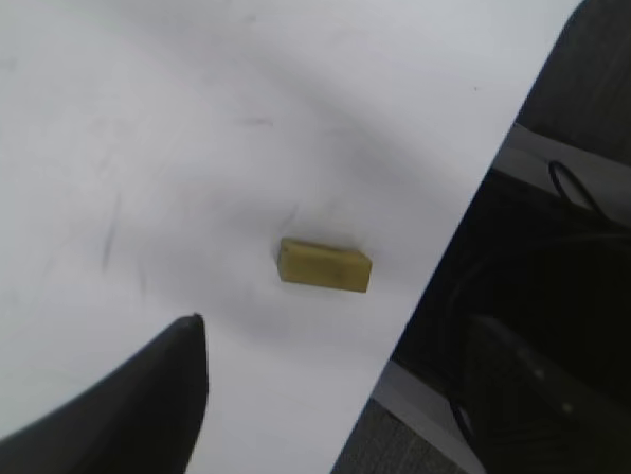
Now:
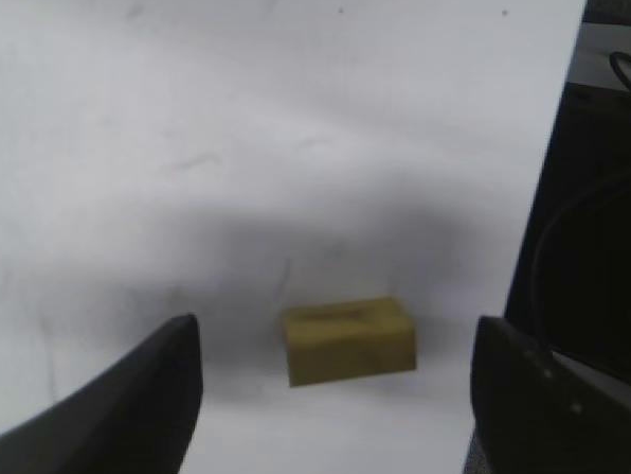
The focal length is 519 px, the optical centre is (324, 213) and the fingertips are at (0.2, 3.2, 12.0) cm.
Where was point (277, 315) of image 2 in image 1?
[278, 239]
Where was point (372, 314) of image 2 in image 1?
[345, 252]
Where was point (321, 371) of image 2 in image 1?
[305, 275]
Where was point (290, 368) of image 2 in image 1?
[285, 268]
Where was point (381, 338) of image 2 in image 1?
[349, 263]
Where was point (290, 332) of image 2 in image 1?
[289, 247]
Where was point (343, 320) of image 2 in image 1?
[326, 250]
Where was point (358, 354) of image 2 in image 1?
[332, 270]
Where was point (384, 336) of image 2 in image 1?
[351, 265]
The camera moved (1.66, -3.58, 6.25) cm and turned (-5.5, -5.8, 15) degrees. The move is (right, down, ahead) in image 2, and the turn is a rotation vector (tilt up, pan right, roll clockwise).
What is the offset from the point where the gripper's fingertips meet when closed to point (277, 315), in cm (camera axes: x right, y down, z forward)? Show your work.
Match in image 1: (278, 239)
Lens distortion: small
Corrected for the turn = (278, 239) rotated by (5.5, 5.8, -15) degrees = (332, 194)
Shift in y = 194 - 315 = -121 px
Pixels from centre = 194 - 213 = -19 px
Depth = (focal length * move down - pixels from centre * move ahead) / shift = (519 * (-3.58) - (-19) * 6.25) / (-121) = (-1858.02 - (-118.75)) / (-121) = -1739.27 / (-121) = 14.4 cm
Right of the camera = (x - centre x) * depth / focal length = (277 - 324) * 14.4 / 519 = -1.3 cm
Down from the camera = (y - centre y) * depth / focal length = (315 - 213) * 14.4 / 519 = 2.8 cm
From the fingertips = (right, down, depth) - fingertips = (-1.3, 2.8, 14.4) - (0.2, 3.2, 12.0) = (-1.5, -0.4, 2.4) cm
Between the fingers? no
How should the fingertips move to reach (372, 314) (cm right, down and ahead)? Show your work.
Match in image 1: (345, 252)
Lens distortion: small
Corrected for the turn = (345, 252) rotated by (5.5, 5.8, -15) degrees = (400, 189)
Shift in y = 189 - 314 = -125 px
Pixels from centre = 189 - 213 = -24 px
Depth = (focal length * move down - pixels from centre * move ahead) / shift = (519 * (-3.58) - (-24) * 6.25) / (-125) = (-1858.02 - (-150)) / (-125) = -1708.02 / (-125) = 13.7 cm
Right of the camera = (x - centre x) * depth / focal length = (372 - 324) * 13.7 / 519 = 1.3 cm
Down from the camera = (y - centre y) * depth / focal length = (314 - 213) * 13.7 / 519 = 2.7 cm
From the fingertips = (right, down, depth) - fingertips = (1.3, 2.7, 13.7) - (0.2, 3.2, 12.0) = (1.1, -0.5, 1.7) cm
Between the fingers? no
